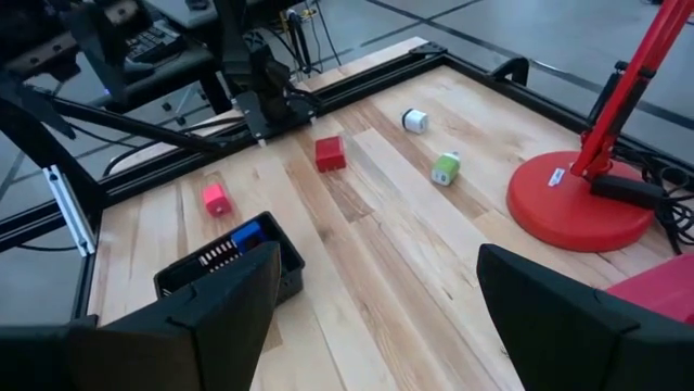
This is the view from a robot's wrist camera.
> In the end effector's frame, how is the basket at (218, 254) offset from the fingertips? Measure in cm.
The gripper should go 17.0 cm left, 16.3 cm down and 28.6 cm forward.
